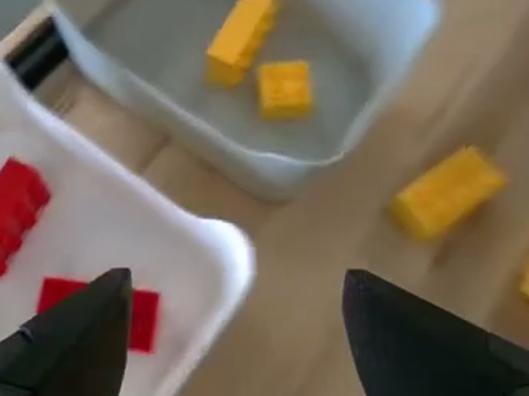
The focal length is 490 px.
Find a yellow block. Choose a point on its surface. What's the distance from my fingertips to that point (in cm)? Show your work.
Where the fingertips would meet: at (247, 295), depth ≈ 11.0 cm
Yellow block: at (239, 38), depth ≈ 30.9 cm
Ahead = object depth − fingertip depth = 30.9 − 11.0 = 19.9 cm
Right of the fingertips ≈ 1.4 cm
Down from the fingertips ≈ -12.7 cm
Distance = √(ahead² + right² + down²) = √(19.9² + 1.4² + (-12.7)²) = 23.6 cm
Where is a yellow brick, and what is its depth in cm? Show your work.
Position in the image: (462, 181)
Edge pixels: (403, 225), (489, 162)
Size in pixels = √((489 − 403)² + (225 − 162)²) = 107 px
Physical size ≈ 6.7 cm
Depth = focal length × physical size / size in pixels = 490 × 6.7 / 107 = 30.7 cm
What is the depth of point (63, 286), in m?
0.260
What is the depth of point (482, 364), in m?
0.066
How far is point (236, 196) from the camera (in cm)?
31.1
